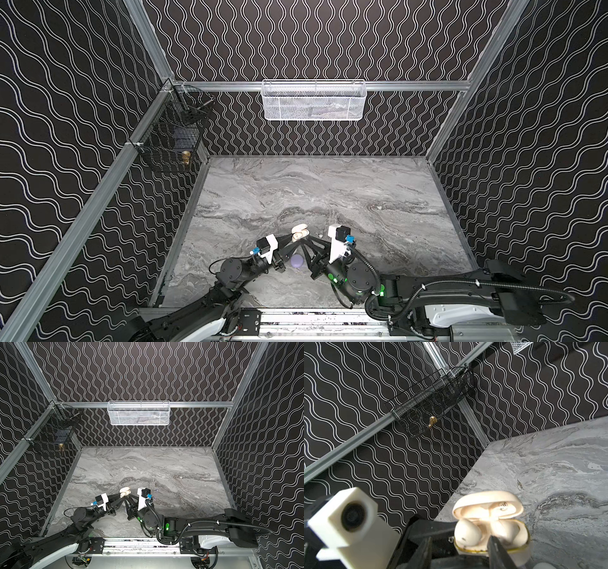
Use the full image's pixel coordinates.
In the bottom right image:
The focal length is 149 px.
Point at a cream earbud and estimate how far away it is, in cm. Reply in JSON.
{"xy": [466, 534], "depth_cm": 10.1}
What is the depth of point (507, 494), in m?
0.11
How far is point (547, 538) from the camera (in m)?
0.31
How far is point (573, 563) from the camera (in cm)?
26.1
